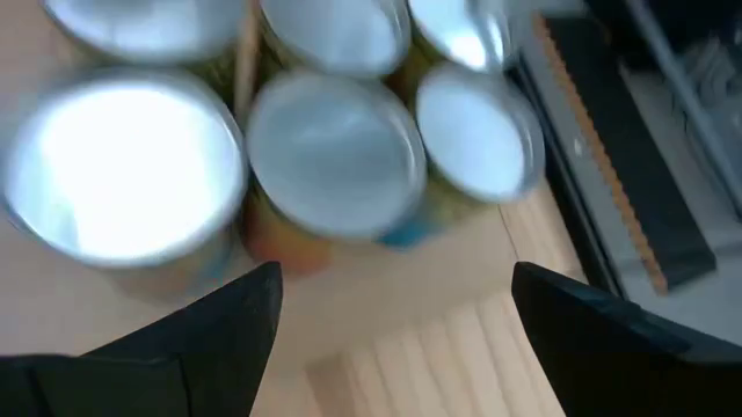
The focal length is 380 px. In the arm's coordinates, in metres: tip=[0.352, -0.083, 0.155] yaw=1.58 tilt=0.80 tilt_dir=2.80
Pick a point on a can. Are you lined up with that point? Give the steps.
Can: at (143, 33)
Going straight down, the gripper lands at: (314, 319)
Gap right in the image ~ -0.089 m
Gap up in the image ~ 0.087 m
Image right, in the arm's axes = (cos(yaw), sin(yaw)) = (cos(1.58), sin(1.58)) = (-0.009, 1.000)
Image up, in the arm's axes = (-sin(yaw), cos(yaw)) = (-1.000, -0.009)
Move = gap right * image right + gap up * image up = -0.089 * (-0.009, 1.000) + 0.087 * (-1.000, -0.009) = (-0.086, -0.090) m
Target = tip + move = (0.352, -0.083) + (-0.086, -0.090) = (0.266, -0.173) m
Length of the move = sqrt((-0.086)**2 + (-0.090)**2) = 0.124 m
Lined up (within 0.02 m)? 0.124 >= 0.02, so no
